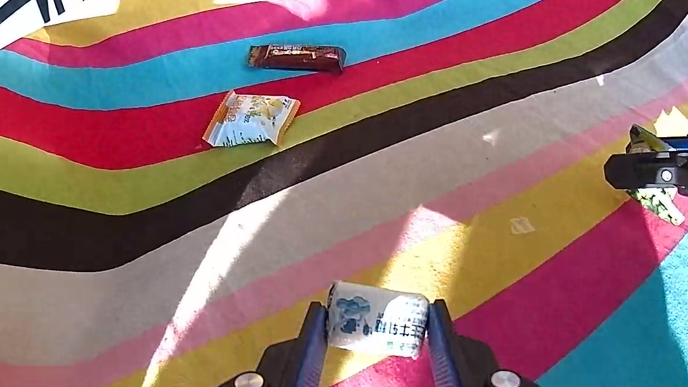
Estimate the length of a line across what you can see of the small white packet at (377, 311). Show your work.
Actual size: about 2.2 cm
Endpoints: (370, 354), (381, 288)
Size in pixels = sqrt((381 - 370)^2 + (354 - 288)^2) = 67 px
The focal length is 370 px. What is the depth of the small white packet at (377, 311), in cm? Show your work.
Depth = focal length * actual size / size in pixels = 370 * 2.2 / 67 = 12.1 cm
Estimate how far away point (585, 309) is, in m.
0.149
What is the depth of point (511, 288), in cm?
16.3
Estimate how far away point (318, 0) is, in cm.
35.5
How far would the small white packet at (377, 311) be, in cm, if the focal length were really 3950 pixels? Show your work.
Depth = focal length * actual size / size in pixels = 3950 * 2.2 / 67 = 129.7 cm
